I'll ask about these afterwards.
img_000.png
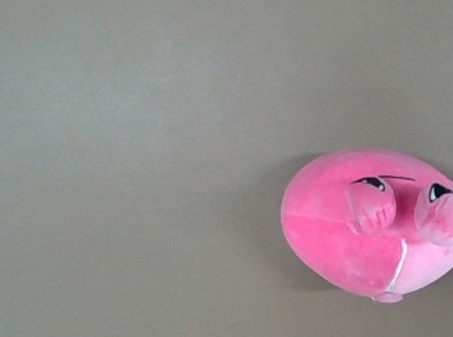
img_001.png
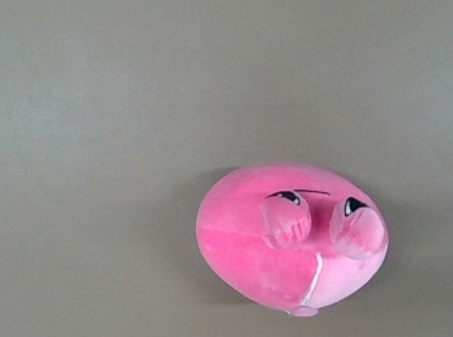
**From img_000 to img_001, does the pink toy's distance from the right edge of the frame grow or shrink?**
grow

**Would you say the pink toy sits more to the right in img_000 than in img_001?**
yes

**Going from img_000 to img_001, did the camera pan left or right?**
right

